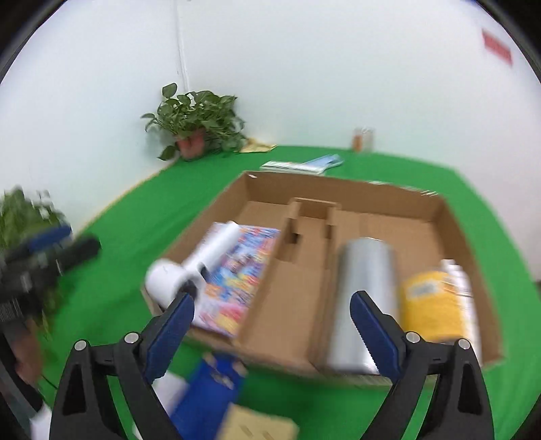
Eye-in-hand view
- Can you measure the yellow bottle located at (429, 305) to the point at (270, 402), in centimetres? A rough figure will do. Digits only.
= 18
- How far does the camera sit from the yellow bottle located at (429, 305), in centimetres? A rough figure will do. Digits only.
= 15
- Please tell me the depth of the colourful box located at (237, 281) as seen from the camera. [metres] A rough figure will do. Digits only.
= 0.24
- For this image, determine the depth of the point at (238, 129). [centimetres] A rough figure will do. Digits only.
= 89
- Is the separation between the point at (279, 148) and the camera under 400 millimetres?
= no
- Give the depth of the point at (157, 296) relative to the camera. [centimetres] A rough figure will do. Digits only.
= 21
